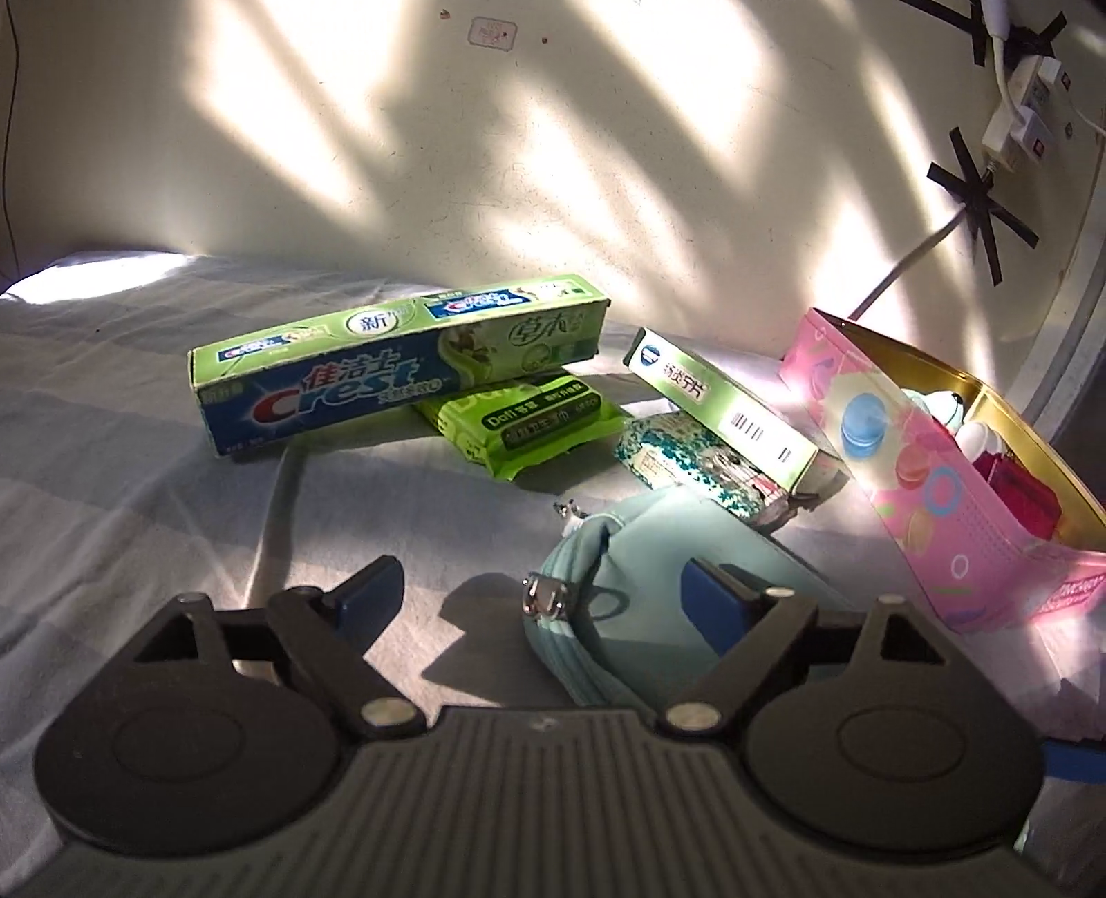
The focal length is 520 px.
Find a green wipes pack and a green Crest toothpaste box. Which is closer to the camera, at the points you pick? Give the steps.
Green wipes pack: at (533, 422), depth ≈ 23.5 cm
Green Crest toothpaste box: at (395, 360), depth ≈ 21.2 cm
Depths: 21.2 < 23.5
Closer: green Crest toothpaste box
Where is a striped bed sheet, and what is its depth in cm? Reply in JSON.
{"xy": [139, 443], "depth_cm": 18.8}
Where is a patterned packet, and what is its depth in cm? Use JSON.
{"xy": [692, 463], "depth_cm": 22.9}
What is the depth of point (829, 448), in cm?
33.6
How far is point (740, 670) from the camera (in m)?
0.07
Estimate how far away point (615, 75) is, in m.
0.32
